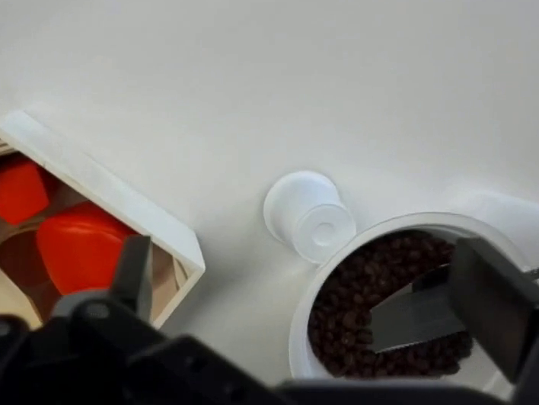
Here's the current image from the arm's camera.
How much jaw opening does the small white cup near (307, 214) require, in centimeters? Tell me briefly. The small white cup near (307, 214) is roughly 4.8 cm across.
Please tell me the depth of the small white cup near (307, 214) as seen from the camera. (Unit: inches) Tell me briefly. The depth of the small white cup near (307, 214) is 12.3 in.
